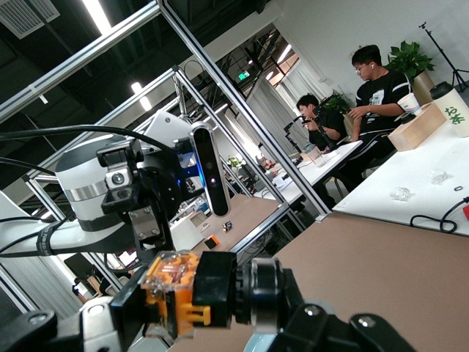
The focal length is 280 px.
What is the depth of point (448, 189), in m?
0.790
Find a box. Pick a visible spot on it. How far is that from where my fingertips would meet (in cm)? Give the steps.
Where the fingertips would meet: pixel (217, 280), depth ~ 16.4 cm
Box: pixel (411, 133), depth ~ 119.9 cm
Forward = object depth - fingertip depth = 119.9 - 16.4 = 103.5 cm
Right of the fingertips ~ 75.8 cm
Down from the fingertips ~ -24.4 cm
Distance = sqrt(forward**2 + right**2 + down**2) = sqrt(103.5**2 + 75.8**2 + (-24.4)**2) = 130.6 cm
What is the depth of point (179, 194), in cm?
29.4
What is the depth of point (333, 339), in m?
0.102
